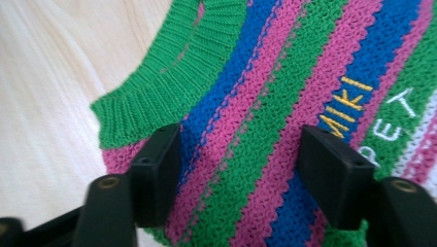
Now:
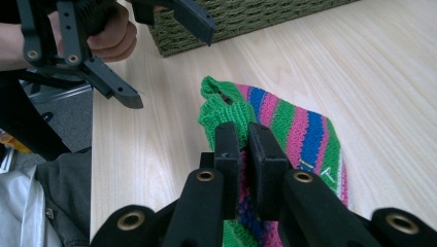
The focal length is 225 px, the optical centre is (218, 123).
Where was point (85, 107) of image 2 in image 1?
out of view
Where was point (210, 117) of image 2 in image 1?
moved
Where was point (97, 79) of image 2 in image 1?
moved
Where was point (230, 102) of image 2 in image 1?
moved
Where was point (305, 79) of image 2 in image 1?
out of view
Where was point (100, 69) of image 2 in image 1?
moved
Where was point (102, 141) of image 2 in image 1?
out of view
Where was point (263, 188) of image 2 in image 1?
on the gripper
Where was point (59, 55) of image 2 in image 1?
out of view
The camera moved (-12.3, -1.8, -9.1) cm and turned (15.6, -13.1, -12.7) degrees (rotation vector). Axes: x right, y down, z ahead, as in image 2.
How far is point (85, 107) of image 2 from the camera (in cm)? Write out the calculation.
Same point in image 1: out of view, so can't triangulate
Estimated depth ≈ 121.8 cm
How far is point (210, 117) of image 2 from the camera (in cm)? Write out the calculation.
Same point in image 1: it moved, so can't triangulate
Estimated depth ≈ 13.6 cm
